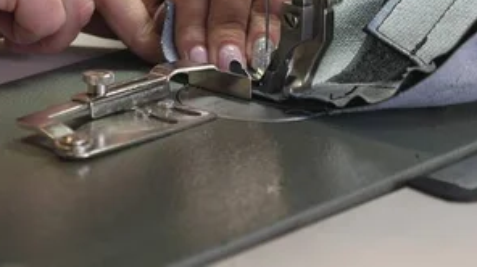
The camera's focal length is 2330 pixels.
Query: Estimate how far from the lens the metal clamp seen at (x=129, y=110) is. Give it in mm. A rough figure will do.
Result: Seen from the camera, the metal clamp seen at (x=129, y=110) lies at a depth of 837 mm.
